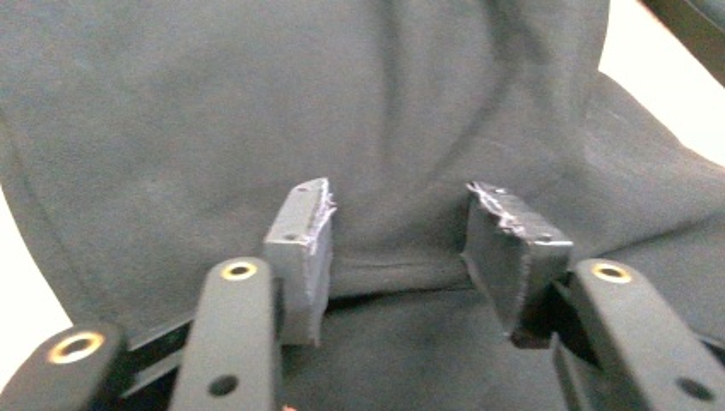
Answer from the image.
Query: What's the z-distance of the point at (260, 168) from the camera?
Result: 12.2 centimetres
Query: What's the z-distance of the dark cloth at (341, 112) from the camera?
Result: 13.5 centimetres
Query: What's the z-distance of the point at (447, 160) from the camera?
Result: 13.7 centimetres
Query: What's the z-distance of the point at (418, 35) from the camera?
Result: 15.1 centimetres
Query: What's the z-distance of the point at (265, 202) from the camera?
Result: 12.0 centimetres
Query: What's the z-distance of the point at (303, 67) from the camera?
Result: 14.1 centimetres
